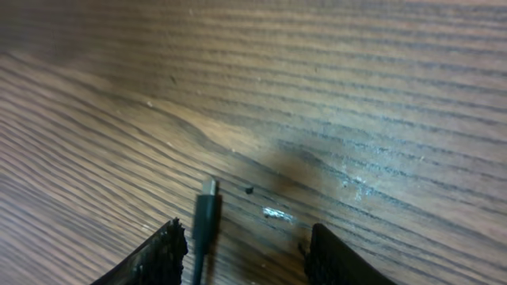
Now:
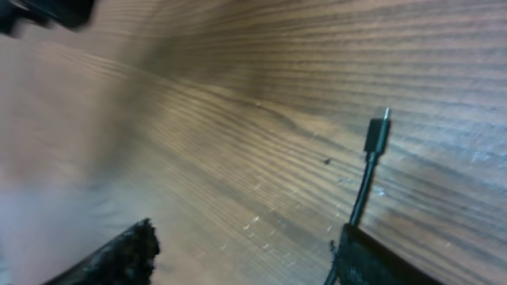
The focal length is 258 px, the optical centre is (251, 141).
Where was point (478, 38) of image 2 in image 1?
[415, 49]
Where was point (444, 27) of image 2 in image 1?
[382, 31]
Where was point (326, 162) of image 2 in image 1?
[248, 192]
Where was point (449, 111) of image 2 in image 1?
[392, 129]
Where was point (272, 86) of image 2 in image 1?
[171, 80]
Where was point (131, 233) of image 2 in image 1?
on the gripper
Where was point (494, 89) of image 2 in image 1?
[434, 107]
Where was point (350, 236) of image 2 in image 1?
on the gripper
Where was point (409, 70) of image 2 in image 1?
[347, 77]
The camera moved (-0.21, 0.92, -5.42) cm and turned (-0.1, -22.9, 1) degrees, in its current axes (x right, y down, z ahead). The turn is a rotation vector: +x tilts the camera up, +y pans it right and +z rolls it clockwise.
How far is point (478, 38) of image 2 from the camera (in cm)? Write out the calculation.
Match in image 1: (415, 49)
Lens distortion: small
Without the rotation = (415, 49) rotated by (0.1, 22.9, -1) degrees = (621, -1)
Parallax in x = 621 - 478 = 143 px
Pixels from centre = 621 - 251 = 370 px
Depth = (focal length · move right - pixels from centre · move ahead) / parallax = (258 · (-0.21) - 370 · (-5.42)) / 143 = (-54.18 - (-2005.4)) / 143 = 1951.22 / 143 = 13.6 cm
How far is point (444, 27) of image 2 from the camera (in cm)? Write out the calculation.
Match in image 1: (382, 31)
Lens distortion: small
Without the rotation = (382, 31) rotated by (0.1, 22.9, -1) degrees = (554, -16)
Parallax in x = 554 - 444 = 110 px
Pixels from centre = 554 - 251 = 303 px
Depth = (focal length · move right - pixels from centre · move ahead) / parallax = (258 · (-0.21) - 303 · (-5.42)) / 110 = (-54.18 - (-1642.26)) / 110 = 1588.08 / 110 = 14.4 cm
